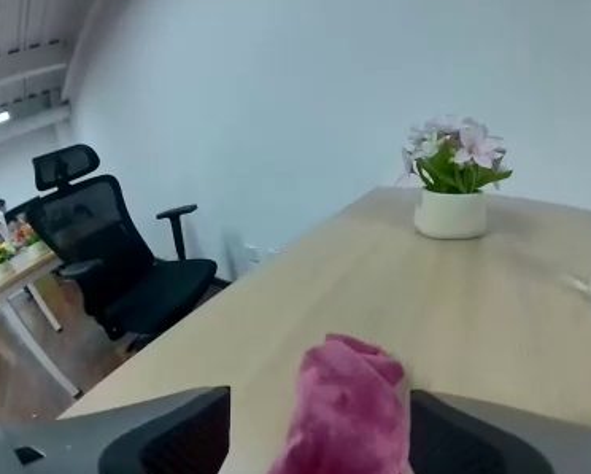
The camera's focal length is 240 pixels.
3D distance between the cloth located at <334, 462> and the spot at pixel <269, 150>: 1081 millimeters
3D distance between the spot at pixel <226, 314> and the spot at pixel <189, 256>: 1730 millimeters
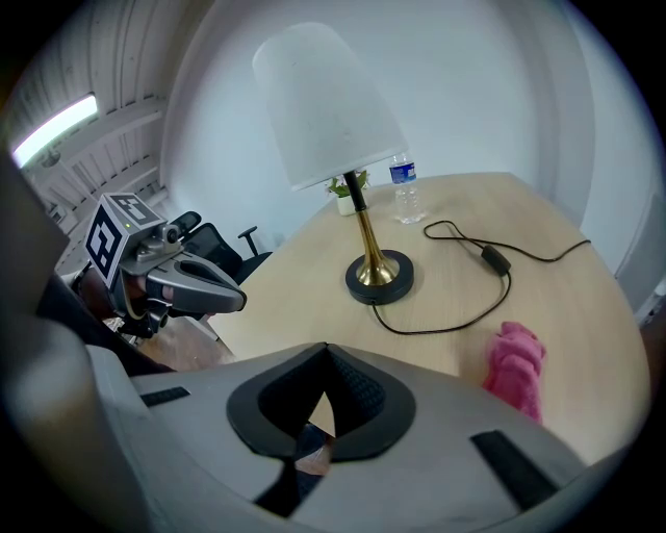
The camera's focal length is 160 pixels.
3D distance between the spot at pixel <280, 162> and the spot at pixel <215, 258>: 1052 millimeters
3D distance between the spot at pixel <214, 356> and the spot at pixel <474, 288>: 1954 millimeters
